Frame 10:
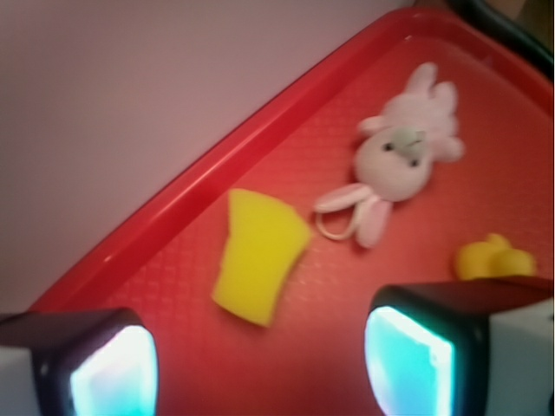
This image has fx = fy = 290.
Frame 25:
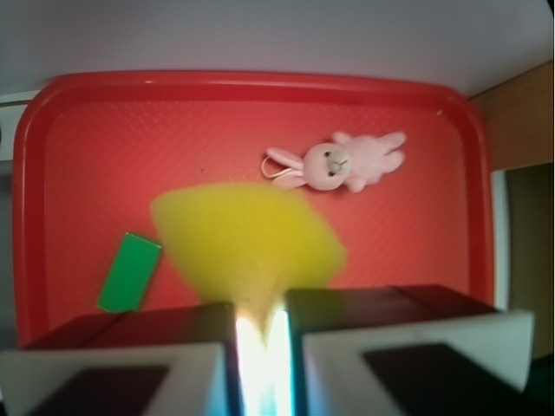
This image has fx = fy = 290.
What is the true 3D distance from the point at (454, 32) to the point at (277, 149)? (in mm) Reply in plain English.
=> About 146 millimetres.
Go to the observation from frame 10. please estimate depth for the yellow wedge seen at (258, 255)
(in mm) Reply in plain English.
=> Roughly 139 millimetres from the viewpoint.
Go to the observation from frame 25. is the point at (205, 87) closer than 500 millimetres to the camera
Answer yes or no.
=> yes
